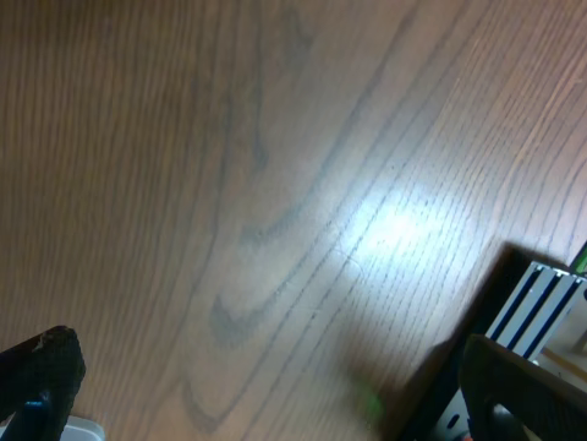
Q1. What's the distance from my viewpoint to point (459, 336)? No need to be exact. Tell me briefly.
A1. The camera is 34 cm from point (459, 336).

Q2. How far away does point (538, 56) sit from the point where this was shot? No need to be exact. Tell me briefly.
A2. It's roughly 27 cm from the lens.

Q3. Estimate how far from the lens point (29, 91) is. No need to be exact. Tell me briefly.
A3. It's about 21 cm away.

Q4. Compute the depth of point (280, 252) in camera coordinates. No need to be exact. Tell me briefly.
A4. Maybe 28 cm.

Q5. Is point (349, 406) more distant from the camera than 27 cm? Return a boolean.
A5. True

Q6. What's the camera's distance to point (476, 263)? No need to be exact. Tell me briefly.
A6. It's roughly 32 cm from the lens.

